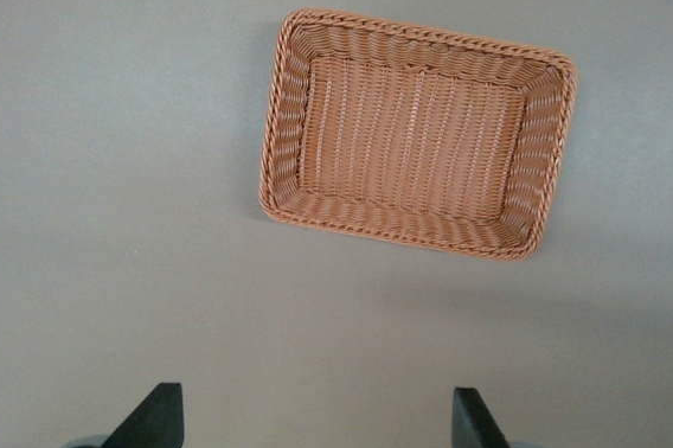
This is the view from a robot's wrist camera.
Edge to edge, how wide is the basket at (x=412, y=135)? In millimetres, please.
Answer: 343 millimetres
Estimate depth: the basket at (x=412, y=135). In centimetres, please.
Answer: 58.9 centimetres
